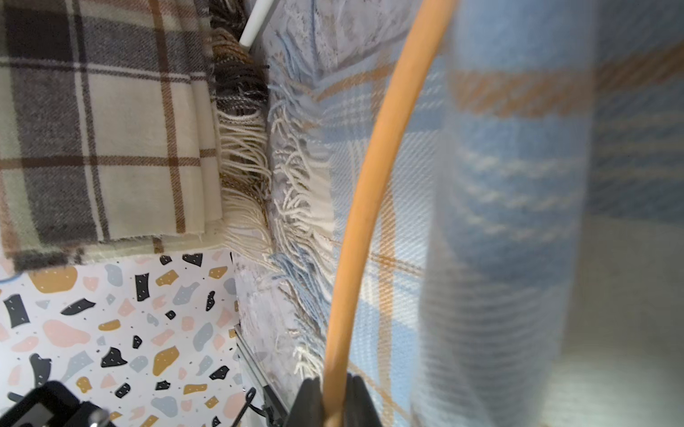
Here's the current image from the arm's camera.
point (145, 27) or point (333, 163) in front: point (333, 163)
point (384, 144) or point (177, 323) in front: point (384, 144)
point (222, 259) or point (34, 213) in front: point (34, 213)
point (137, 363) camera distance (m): 0.605
